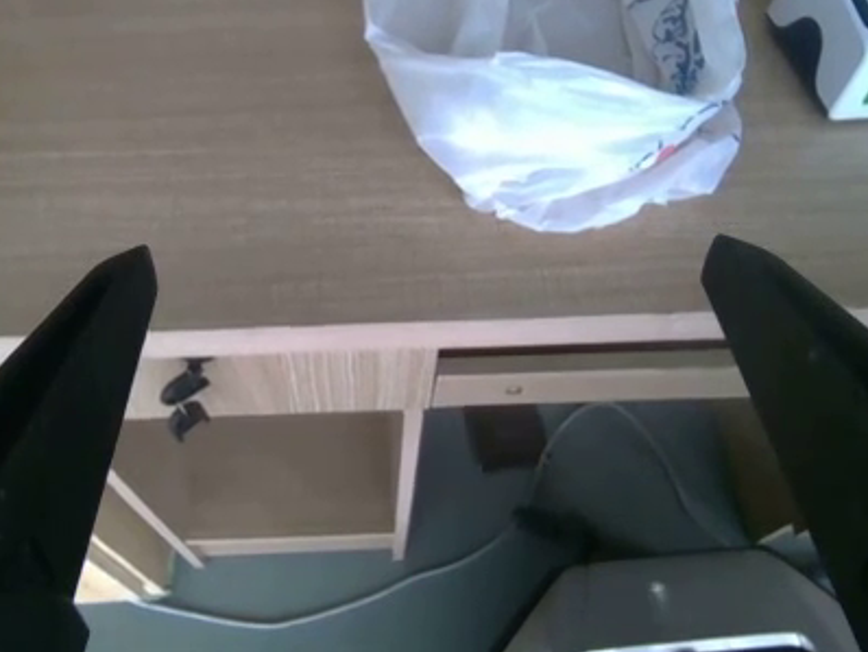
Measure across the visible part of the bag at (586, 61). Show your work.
Actual size ≈ 20.0 cm
Endpoints: (380, 61), (744, 61)
Size in pixels = 744 - 380 = 364 px
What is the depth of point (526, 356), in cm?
48.2
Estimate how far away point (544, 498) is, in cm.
104.5
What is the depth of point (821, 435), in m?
0.095
